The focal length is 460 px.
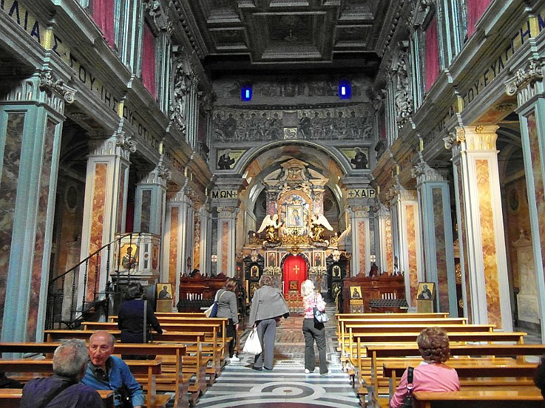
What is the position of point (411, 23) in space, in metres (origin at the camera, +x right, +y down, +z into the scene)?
(4.07, -5.29, 13.41)

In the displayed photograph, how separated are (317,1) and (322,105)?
5669 mm

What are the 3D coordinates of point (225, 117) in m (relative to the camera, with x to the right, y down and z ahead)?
(-2.17, -4.04, 21.33)

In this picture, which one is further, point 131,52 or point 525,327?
point 525,327

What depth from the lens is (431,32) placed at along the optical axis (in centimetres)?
1177

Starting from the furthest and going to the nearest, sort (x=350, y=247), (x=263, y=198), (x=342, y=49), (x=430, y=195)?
(x=263, y=198), (x=350, y=247), (x=342, y=49), (x=430, y=195)

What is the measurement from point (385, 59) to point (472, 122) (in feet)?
29.1

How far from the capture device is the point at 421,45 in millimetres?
12664

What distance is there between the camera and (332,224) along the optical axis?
94.0ft

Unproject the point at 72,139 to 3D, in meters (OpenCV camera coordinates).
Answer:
(-5.37, -1.73, 12.33)

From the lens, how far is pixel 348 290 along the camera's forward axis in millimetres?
13547

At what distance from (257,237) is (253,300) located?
755 inches

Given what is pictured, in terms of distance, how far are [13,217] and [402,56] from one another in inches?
499

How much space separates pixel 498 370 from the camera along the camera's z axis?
3.87m

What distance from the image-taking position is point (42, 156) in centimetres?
675

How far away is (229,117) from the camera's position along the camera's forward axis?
21344 mm

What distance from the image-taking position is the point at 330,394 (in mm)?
5957

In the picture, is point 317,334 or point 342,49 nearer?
point 317,334

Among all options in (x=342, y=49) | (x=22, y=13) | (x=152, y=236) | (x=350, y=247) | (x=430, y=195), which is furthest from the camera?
(x=350, y=247)

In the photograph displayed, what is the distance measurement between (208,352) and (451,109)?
24.2ft

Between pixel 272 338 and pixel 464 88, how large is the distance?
6.38 meters

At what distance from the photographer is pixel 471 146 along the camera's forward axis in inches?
369

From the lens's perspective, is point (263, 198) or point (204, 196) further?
point (263, 198)
